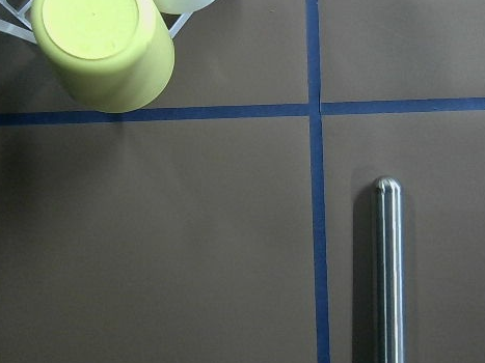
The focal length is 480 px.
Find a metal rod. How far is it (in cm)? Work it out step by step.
Pixel: (391, 356)
Endpoints: (377, 277), (403, 277)
Size in pixels = 403 − 377 = 26 px
Physical size ≈ 1.9 cm
Depth = focal length × physical size ÷ size in pixels = 480 × 1.9 ÷ 26 = 35.1 cm
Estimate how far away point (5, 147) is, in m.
0.385
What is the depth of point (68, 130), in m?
0.383
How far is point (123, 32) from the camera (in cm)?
22.8
